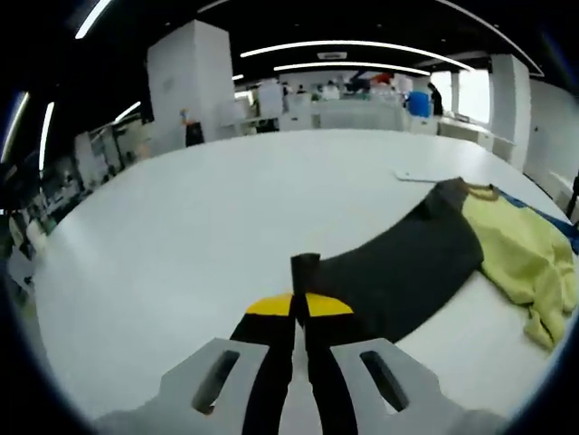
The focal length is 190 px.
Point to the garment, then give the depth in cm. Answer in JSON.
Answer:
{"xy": [407, 267], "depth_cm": 16.9}

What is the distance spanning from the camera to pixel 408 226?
0.744 feet

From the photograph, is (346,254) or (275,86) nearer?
(346,254)

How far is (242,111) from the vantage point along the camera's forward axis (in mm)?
2052

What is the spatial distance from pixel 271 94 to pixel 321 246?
2259mm

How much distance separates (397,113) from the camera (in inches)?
32.67

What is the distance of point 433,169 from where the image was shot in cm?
38.5

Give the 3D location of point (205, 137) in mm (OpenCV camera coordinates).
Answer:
(-1187, -988, 2159)

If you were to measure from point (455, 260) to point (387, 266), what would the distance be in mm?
87

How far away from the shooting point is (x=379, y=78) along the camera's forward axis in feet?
14.723

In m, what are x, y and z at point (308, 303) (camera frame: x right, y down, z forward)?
(0.006, 0.047, 0.094)

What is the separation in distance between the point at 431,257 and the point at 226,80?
3.283m

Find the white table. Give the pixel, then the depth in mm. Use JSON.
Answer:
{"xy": [181, 227], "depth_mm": 287}

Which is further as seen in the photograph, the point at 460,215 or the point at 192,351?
the point at 460,215

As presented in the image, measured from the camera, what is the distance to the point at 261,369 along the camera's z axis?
4.8cm

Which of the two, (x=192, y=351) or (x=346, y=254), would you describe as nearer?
(x=192, y=351)

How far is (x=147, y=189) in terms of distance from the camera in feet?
1.633

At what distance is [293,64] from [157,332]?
6.796m

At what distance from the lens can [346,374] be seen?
4.3 centimetres
